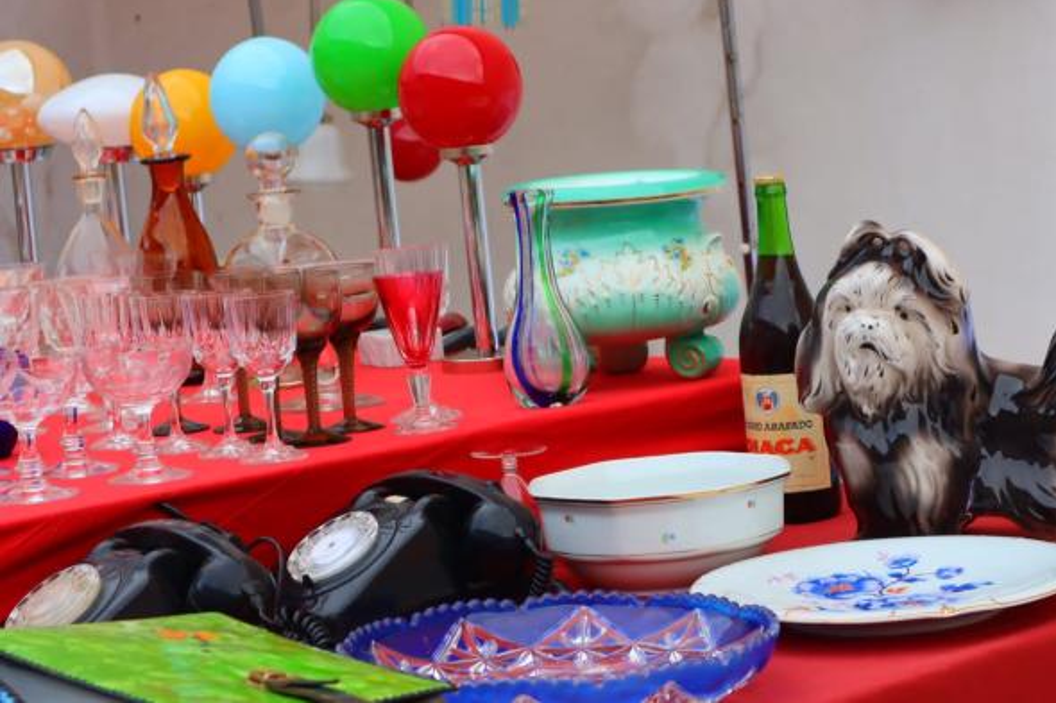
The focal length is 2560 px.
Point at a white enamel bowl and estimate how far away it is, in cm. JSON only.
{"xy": [661, 516], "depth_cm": 196.7}
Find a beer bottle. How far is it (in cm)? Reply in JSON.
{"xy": [775, 365], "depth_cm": 224.4}
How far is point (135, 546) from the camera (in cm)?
186.4
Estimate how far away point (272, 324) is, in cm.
209.5
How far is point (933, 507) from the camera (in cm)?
209.0
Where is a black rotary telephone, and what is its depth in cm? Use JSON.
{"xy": [416, 551], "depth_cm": 186.4}
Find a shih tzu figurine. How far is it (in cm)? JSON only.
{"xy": [1017, 419], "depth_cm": 207.5}
